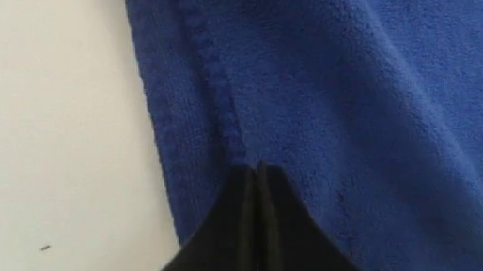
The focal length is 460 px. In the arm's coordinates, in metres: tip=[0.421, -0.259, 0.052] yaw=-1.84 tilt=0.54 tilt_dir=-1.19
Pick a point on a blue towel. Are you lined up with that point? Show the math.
Blue towel: at (341, 27)
Spot straight below the gripper: (246, 194)
Error right in the image ≈ 0.022 m
Error up in the image ≈ 0.045 m
Image right, in the arm's axes = (cos(yaw), sin(yaw)) = (cos(-1.84), sin(-1.84)) = (-0.266, -0.964)
Image up, in the arm's axes = (-sin(yaw), cos(yaw)) = (0.964, -0.266)
Move = error right × image right + error up × image up = 0.022 × (-0.266, -0.964) + 0.045 × (0.964, -0.266) = (0.038, -0.033) m
New position = tip + move = (0.421, -0.259) + (0.038, -0.033) = (0.459, -0.292) m
Length of the move = √(0.038² + (-0.033)²) = 0.050 m
Lined up (within 0.02 m)? 0.050 ≥ 0.02, so no
